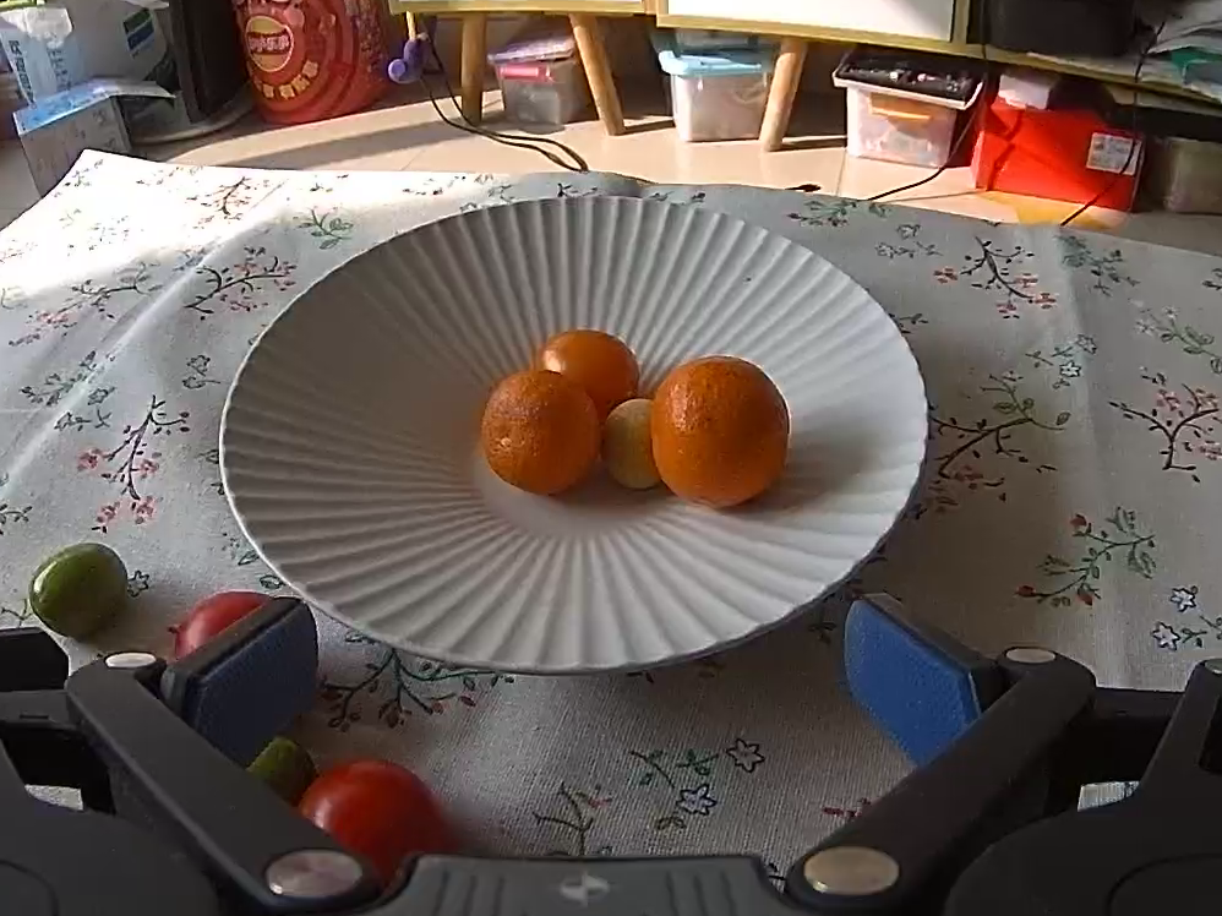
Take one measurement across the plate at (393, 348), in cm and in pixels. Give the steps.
Real size ≈ 19.9 cm
Opposite edges: (221, 467), (926, 403)
Size in the image = sqrt((926 - 221)^2 + (467 - 403)^2) = 708 px
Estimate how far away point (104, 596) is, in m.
0.25
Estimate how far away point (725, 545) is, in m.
0.24
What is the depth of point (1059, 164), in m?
1.00
